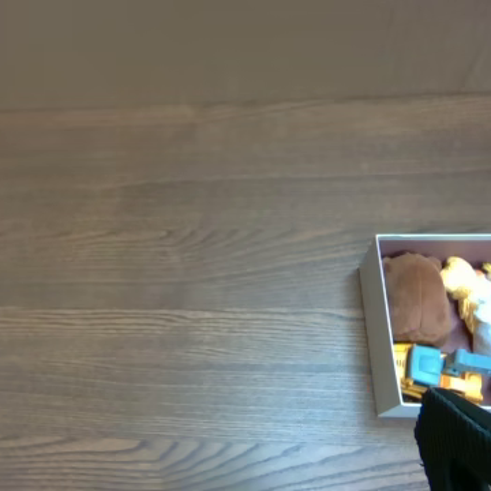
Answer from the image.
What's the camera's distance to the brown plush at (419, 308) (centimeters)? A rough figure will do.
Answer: Seen from the camera, the brown plush at (419, 308) lies at a depth of 48 centimeters.
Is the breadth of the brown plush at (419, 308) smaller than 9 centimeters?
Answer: Yes
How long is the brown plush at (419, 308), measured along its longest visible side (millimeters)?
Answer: The span of the brown plush at (419, 308) along its longest direction is 99 millimeters.
